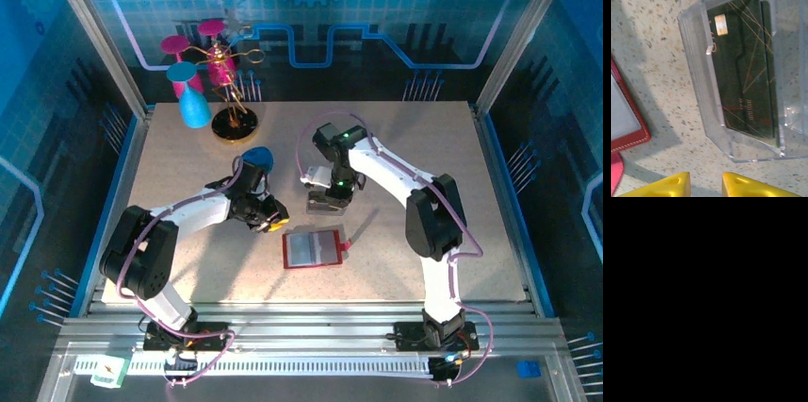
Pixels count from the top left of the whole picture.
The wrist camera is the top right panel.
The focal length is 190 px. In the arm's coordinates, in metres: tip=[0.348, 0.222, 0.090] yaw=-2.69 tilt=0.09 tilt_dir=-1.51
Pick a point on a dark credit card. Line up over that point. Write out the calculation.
Dark credit card: pixel (745, 68)
Where the gripper would land: (702, 119)
Gap right in the image ≈ 0.026 m
Gap up in the image ≈ 0.051 m
Image right, in the arm's axes = (cos(yaw), sin(yaw)) = (cos(-2.69), sin(-2.69)) = (-0.900, -0.436)
Image up, in the arm's axes = (-sin(yaw), cos(yaw)) = (0.436, -0.900)
Move = gap right * image right + gap up * image up = 0.026 * (-0.900, -0.436) + 0.051 * (0.436, -0.900) = (-0.001, -0.057) m
New position = tip + move = (0.348, 0.222) + (-0.001, -0.057) = (0.347, 0.165) m
Length of the move = sqrt((-0.001)^2 + (-0.057)^2) = 0.057 m
Lined up before the move (within 0.02 m)? 0.057 >= 0.02, so no
